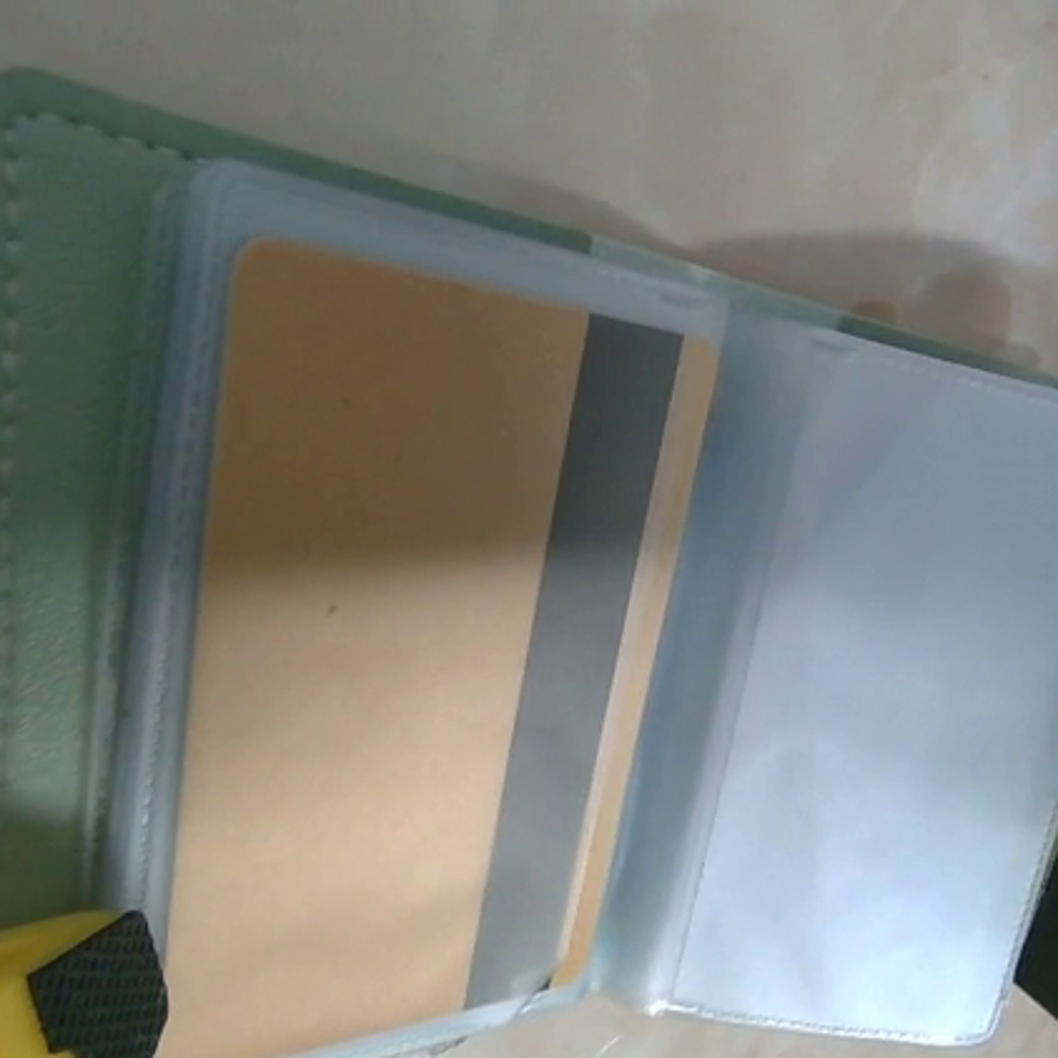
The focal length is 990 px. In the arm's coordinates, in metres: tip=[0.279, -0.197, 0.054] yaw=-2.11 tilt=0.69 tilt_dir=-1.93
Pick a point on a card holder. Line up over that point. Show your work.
Card holder: pixel (36, 502)
Spot straight below the gripper: (478, 834)
Offset right in the image ≈ -0.037 m
Offset up in the image ≈ 0.043 m
Image right, in the arm's axes = (cos(yaw), sin(yaw)) = (cos(-2.11), sin(-2.11)) = (-0.513, -0.858)
Image up, in the arm's axes = (-sin(yaw), cos(yaw)) = (0.858, -0.513)
Move = offset right · image right + offset up · image up = -0.037 · (-0.513, -0.858) + 0.043 · (0.858, -0.513) = (0.056, 0.010) m
Target = tip + move = (0.279, -0.197) + (0.056, 0.010) = (0.335, -0.187) m
Distance to move = √(0.056² + 0.010²) = 0.057 m
Already lined up (within 0.02 m)? 0.057 ≥ 0.02, so no
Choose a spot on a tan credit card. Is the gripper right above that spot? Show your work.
Tan credit card: pixel (377, 653)
Spot straight below the gripper: (478, 834)
Offset right in the image ≈ -0.011 m
Offset up in the image ≈ 0.026 m
Image right, in the arm's axes = (cos(yaw), sin(yaw)) = (cos(-2.11), sin(-2.11)) = (-0.513, -0.858)
Image up, in the arm's axes = (-sin(yaw), cos(yaw)) = (0.858, -0.513)
Move = offset right · image right + offset up · image up = -0.011 · (-0.513, -0.858) + 0.026 · (0.858, -0.513) = (0.028, -0.004) m
Target = tip + move = (0.279, -0.197) + (0.028, -0.004) = (0.307, -0.201) m
Distance to move = √(0.028² + (-0.004)²) = 0.028 m
Lined up (within 0.02 m)? 0.028 ≥ 0.02, so no
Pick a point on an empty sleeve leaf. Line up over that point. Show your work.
Empty sleeve leaf: pixel (901, 705)
Spot straight below the gripper: (478, 834)
Offset right in the image ≈ 0.056 m
Offset up in the image ≈ 0.006 m
Image right, in the arm's axes = (cos(yaw), sin(yaw)) = (cos(-2.11), sin(-2.11)) = (-0.513, -0.858)
Image up, in the arm's axes = (-sin(yaw), cos(yaw)) = (0.858, -0.513)
Move = offset right · image right + offset up · image up = 0.056 · (-0.513, -0.858) + 0.006 · (0.858, -0.513) = (-0.024, -0.051) m
Target = tip + move = (0.279, -0.197) + (-0.024, -0.051) = (0.255, -0.248) m
Distance to move = √((-0.024)² + (-0.051)²) = 0.056 m
Already lined up (within 0.02 m)? 0.056 ≥ 0.02, so no
